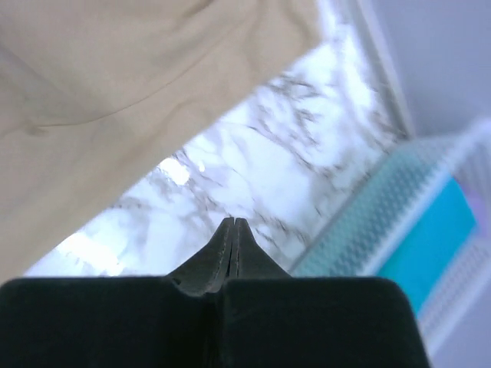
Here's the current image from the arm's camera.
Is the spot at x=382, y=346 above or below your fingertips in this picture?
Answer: below
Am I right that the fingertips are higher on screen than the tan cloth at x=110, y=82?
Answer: no
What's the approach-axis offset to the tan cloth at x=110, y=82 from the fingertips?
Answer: 0.121 m
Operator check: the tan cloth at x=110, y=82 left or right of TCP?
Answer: left
